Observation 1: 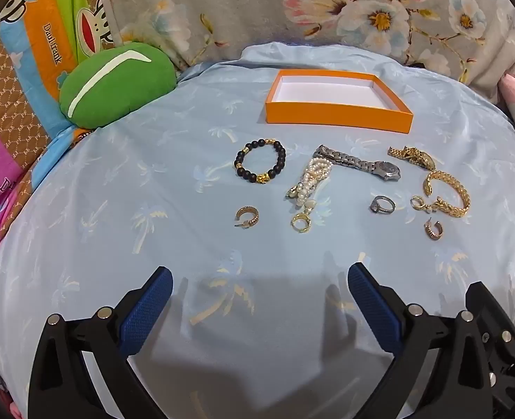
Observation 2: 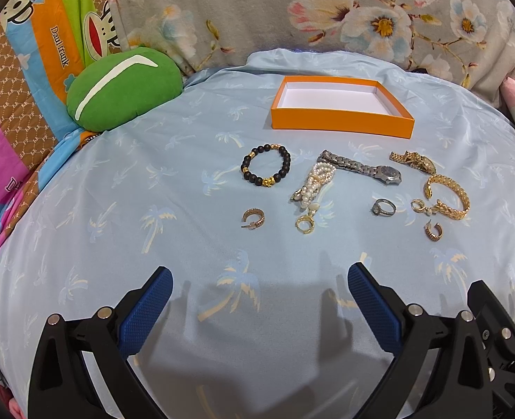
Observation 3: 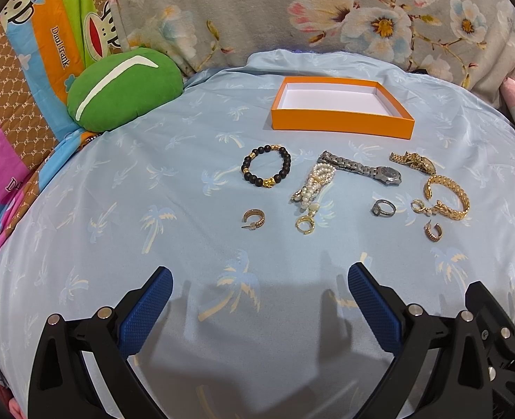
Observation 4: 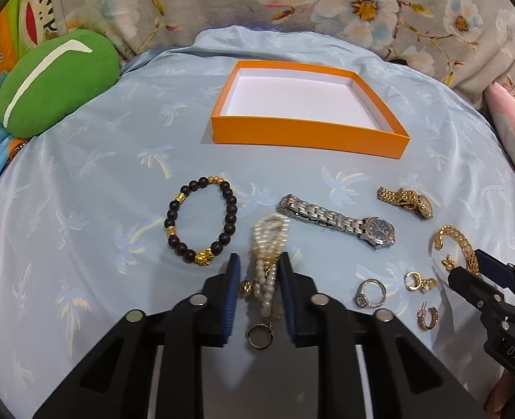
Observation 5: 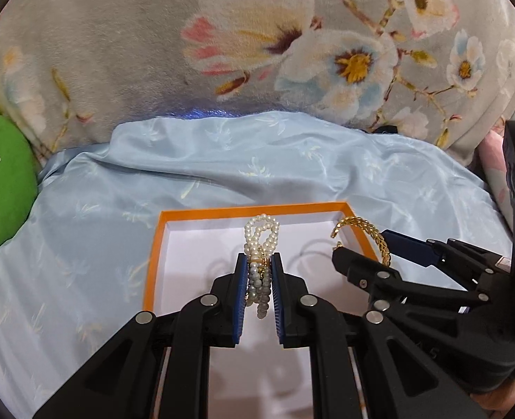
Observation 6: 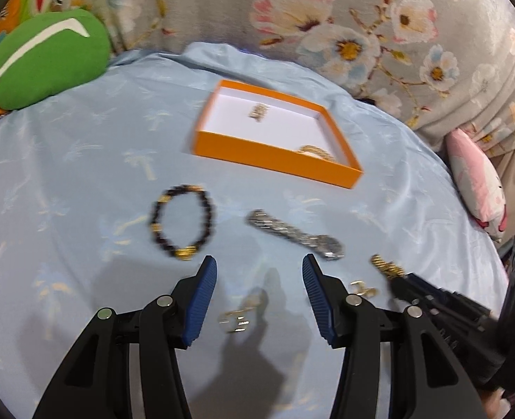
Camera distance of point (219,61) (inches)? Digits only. 15.1
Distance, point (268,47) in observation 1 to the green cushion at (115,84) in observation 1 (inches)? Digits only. 16.1
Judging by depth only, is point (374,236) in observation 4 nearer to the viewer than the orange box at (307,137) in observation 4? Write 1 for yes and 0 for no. 1
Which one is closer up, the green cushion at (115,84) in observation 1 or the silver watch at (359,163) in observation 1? silver watch
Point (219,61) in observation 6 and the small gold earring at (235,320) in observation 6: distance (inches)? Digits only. 18.8
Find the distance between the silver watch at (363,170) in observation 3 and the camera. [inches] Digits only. 7.8
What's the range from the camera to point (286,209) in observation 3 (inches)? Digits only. 7.1
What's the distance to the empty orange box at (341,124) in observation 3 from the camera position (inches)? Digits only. 10.1
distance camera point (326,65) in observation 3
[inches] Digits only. 16.9
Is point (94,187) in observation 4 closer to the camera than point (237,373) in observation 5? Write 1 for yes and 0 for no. 0
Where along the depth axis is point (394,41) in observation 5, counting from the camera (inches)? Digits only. 8.4
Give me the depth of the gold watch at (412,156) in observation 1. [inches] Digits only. 7.4
